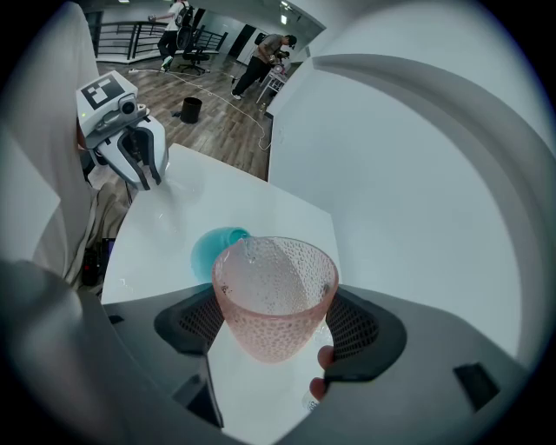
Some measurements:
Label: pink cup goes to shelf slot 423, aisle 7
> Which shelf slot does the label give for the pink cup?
The label gives shelf slot 423.
> Estimate the distance between the camera and the cup at (274,296). Tell me briefly.
Depth: 10.7 cm.
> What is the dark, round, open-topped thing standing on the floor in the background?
It looks like a small waste bin.
> Quick one: how much further out is the surface at (350,211) than the surface at (155,197)? Tell me briefly.
Estimated 34.9 cm.
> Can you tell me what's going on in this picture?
A gripper holds a translucent pink cup above a white surface with a teal object on it, while another gripper is off to the left and people stand in the room behind.
> camera to the surface at (183,242) distance pls
Tell me briefly.
20.4 cm, roughly.
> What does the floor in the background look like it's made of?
Wood or wood-look planks
> Report the point-to-point distance between the surface at (350,211) and the cup at (274,296). Tell me briefly.
It's about 56.3 cm.
